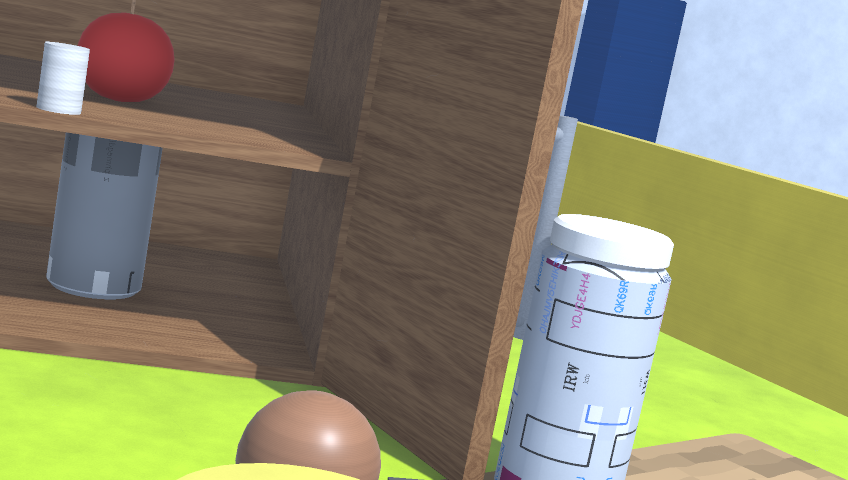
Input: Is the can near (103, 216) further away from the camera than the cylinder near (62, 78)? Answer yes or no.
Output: Yes.
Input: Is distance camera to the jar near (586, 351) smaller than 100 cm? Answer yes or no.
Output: Yes.
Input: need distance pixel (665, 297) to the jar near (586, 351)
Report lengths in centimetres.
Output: 5.2 cm.
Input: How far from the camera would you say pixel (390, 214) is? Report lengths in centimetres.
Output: 72.7 cm.
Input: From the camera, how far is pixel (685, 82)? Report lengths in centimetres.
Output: 325.7 cm.
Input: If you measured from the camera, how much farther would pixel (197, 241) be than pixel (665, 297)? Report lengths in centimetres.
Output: 42.7 cm.
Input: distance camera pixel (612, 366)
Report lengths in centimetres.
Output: 62.3 cm.
